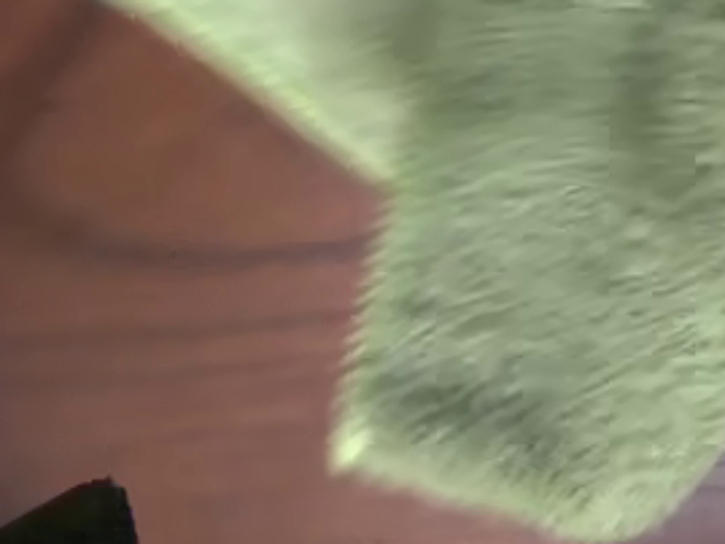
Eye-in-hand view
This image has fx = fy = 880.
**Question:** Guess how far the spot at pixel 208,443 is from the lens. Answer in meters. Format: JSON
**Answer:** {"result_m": 0.228}

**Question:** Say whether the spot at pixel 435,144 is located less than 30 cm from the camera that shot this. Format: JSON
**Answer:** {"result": true}

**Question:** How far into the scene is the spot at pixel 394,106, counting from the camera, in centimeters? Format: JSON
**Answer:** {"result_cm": 14.4}

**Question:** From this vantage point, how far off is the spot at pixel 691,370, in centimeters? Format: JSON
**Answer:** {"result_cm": 13.2}

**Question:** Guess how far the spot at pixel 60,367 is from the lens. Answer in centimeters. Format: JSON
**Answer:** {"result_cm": 24.2}

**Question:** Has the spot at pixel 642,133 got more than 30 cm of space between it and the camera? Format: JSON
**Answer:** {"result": false}

